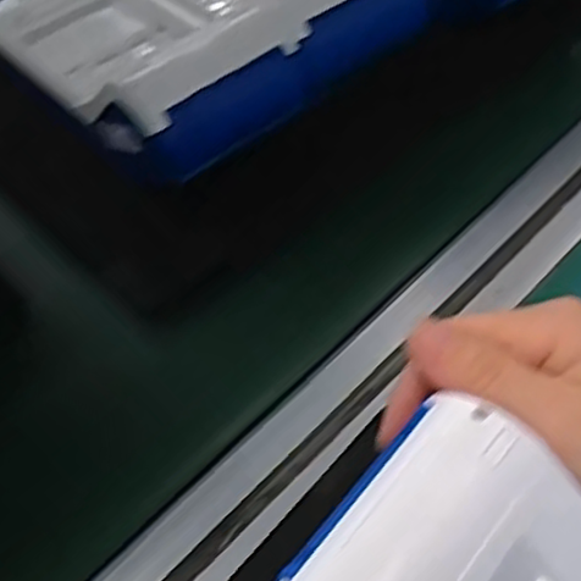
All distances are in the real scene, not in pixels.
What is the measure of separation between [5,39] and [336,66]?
180 millimetres

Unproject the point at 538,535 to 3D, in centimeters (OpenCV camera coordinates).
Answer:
(6.3, 6.2, 20.2)

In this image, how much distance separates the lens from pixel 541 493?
20.4 centimetres

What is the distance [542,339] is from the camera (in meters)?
0.23

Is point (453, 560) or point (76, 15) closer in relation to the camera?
point (453, 560)

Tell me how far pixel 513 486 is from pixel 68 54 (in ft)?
1.08

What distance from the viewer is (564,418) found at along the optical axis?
0.701 feet

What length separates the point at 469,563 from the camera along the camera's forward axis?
0.634 ft

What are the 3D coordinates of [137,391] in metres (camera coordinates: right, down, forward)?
(-0.096, 0.064, 0.525)

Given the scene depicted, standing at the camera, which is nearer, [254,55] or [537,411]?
[537,411]

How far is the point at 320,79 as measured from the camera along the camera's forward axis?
369 mm

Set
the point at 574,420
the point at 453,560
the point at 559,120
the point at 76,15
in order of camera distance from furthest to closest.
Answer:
the point at 559,120 → the point at 76,15 → the point at 574,420 → the point at 453,560

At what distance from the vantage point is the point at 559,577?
0.672ft

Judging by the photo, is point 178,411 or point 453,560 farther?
point 178,411

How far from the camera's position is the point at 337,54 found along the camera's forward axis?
0.37 meters

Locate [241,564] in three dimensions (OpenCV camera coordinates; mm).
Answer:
(-16, 90, 267)

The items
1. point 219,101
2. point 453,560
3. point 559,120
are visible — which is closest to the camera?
point 453,560

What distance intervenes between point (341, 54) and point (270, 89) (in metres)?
0.04

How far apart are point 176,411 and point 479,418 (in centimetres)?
34.5

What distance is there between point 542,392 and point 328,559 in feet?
0.24

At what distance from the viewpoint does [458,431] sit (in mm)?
209

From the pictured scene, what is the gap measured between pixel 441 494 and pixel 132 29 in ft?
1.07

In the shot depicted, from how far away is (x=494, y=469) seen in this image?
0.20 m
